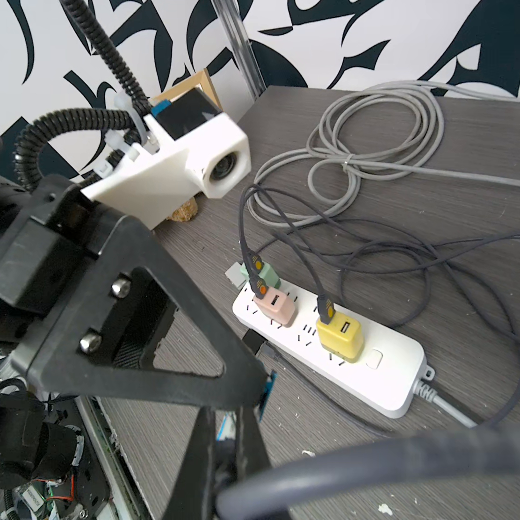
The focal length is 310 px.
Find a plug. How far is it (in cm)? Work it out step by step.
Pixel: (278, 306)
Endpoints: (262, 297), (293, 314)
Apparent size = sqrt((293 - 262)^2 + (314 - 297)^2) = 35 px
Actual size: about 4.2 cm
Distance = focal length * actual size / apparent size = 310 * 4.2 / 35 = 37.2 cm
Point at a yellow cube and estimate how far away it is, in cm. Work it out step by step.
Pixel: (340, 335)
Endpoints: (330, 352), (350, 316)
Apparent size = sqrt((350 - 330)^2 + (352 - 316)^2) = 41 px
Actual size: about 4.4 cm
Distance = focal length * actual size / apparent size = 310 * 4.4 / 41 = 33.3 cm
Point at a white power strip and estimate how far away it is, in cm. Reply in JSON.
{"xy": [380, 378], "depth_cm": 31.1}
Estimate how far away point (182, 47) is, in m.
0.681
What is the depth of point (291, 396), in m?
0.379
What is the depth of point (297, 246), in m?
0.478
